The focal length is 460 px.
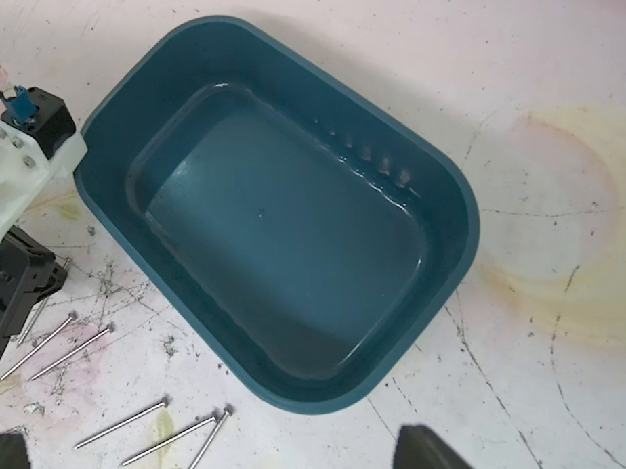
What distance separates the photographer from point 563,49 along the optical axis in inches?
14.77

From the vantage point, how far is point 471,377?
1.039ft

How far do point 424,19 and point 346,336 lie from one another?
0.244 m

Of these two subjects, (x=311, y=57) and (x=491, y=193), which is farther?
(x=311, y=57)

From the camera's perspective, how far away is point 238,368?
25.2 centimetres

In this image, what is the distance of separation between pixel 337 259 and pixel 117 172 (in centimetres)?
17.9

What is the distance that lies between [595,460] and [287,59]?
28.0 centimetres

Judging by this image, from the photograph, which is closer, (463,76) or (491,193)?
(491,193)

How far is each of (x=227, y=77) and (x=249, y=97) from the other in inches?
0.96

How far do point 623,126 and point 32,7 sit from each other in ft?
1.701

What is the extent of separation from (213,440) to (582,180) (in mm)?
292

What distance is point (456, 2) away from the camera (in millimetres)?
390

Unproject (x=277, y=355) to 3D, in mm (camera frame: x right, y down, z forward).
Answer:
(-28, 76, 321)

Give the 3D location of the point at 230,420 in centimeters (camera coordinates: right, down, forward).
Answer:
(-5.8, 11.5, 30.9)

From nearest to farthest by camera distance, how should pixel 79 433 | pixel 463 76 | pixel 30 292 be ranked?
pixel 30 292, pixel 79 433, pixel 463 76

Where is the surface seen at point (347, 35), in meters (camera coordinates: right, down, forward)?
(0.025, -0.156, 0.387)

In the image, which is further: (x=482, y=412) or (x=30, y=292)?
(x=482, y=412)

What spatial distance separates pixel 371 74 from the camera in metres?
0.376

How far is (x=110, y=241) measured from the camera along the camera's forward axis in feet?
1.127

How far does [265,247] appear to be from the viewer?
33.9 centimetres

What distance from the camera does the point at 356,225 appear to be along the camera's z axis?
342 millimetres

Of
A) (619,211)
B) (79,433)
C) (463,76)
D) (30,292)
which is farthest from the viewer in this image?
(463,76)

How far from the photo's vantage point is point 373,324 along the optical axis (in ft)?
1.070
